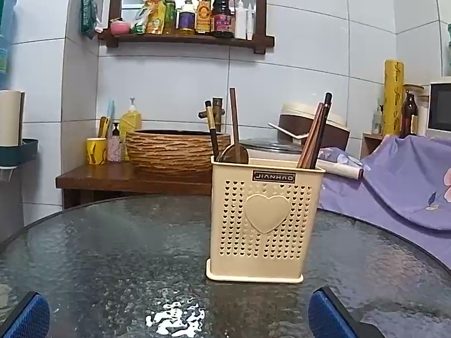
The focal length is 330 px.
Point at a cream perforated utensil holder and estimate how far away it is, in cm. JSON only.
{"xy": [264, 206], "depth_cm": 38.8}
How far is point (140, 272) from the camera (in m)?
0.439
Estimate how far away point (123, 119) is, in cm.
136.5
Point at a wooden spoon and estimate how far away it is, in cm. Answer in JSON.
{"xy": [234, 154], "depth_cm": 41.5}
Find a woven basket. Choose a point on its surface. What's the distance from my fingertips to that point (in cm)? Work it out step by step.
Where the fingertips would meet: pixel (179, 283), depth ≈ 13.1 cm
Woven basket: pixel (167, 151), depth ≈ 103.8 cm
Ahead = object depth - fingertip depth = 103.8 - 13.1 = 90.7 cm
Right of the fingertips ≈ -4.1 cm
Down from the fingertips ≈ -18.4 cm
Total distance = √(ahead² + right² + down²) = √(90.7² + (-4.1)² + (-18.4)²) = 92.6 cm
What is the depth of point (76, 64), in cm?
112.2
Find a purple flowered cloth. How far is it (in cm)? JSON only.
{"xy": [429, 204], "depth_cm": 79.6}
